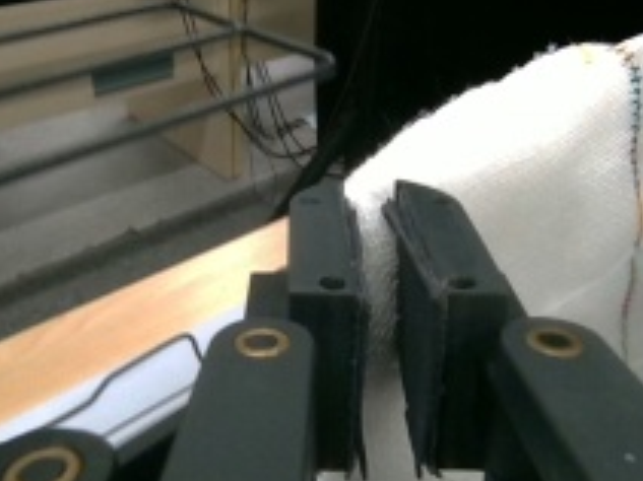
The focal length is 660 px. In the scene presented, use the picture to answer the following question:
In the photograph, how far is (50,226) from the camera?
164.0cm

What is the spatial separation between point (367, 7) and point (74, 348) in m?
1.149

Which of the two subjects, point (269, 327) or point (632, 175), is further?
point (632, 175)

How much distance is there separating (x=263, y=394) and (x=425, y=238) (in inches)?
1.35

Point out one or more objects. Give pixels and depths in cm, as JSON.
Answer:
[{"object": "cloth", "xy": [540, 187], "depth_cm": 13.2}]

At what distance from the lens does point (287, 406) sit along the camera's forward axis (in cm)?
6.3

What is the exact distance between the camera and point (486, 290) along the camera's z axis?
0.254 feet

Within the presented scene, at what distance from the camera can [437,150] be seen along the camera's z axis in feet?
0.392

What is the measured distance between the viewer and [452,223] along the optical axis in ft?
0.307

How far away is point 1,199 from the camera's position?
1719 mm

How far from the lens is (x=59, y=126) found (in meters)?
2.071

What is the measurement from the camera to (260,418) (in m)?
0.062

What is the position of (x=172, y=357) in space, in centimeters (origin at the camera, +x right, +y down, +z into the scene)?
(-10.6, 8.3, 47.4)

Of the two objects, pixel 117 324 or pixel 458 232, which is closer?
pixel 458 232

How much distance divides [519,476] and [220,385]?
0.034 meters

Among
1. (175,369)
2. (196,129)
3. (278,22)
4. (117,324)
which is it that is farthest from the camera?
(196,129)

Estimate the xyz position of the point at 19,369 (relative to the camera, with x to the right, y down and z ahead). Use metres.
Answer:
(-0.219, 0.094, 0.478)

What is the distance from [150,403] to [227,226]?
49.73 inches
